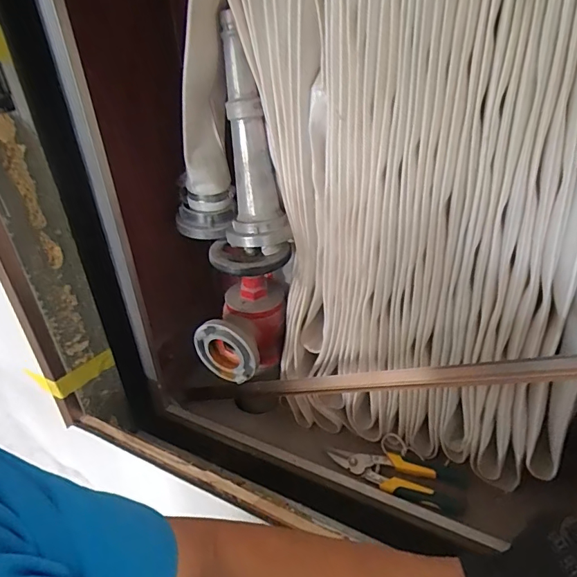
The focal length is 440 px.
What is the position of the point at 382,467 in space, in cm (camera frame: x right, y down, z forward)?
(14.2, 26.9, 66.8)

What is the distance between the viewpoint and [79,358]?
612 millimetres

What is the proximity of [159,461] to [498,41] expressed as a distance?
0.592 m

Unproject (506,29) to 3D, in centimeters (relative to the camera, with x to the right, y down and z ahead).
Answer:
(18.6, -22.1, 37.3)

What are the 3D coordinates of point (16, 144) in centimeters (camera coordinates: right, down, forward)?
(-28.4, -15.1, 46.0)

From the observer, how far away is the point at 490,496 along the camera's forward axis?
0.616 m

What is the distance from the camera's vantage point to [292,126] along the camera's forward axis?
53.4 cm

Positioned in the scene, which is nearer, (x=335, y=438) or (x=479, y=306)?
(x=479, y=306)

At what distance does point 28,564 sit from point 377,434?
1.898 feet

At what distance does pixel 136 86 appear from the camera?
79.6cm

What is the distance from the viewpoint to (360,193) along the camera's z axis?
51.8 cm

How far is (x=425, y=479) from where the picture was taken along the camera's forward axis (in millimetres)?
642

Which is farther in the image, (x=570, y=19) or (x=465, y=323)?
(x=465, y=323)

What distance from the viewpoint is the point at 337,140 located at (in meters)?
0.495

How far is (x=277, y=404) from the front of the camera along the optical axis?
780 millimetres

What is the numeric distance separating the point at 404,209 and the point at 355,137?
0.099 metres

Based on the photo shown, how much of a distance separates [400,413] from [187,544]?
1.368 ft

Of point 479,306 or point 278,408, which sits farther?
point 278,408

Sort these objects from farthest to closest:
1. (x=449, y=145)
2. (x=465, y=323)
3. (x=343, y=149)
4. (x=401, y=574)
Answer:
(x=465, y=323) → (x=343, y=149) → (x=449, y=145) → (x=401, y=574)

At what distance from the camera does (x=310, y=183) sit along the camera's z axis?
1.837ft

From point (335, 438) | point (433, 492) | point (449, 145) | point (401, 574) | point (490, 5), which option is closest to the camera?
point (401, 574)

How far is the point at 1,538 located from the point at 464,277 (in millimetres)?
483

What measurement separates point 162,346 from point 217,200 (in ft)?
0.850
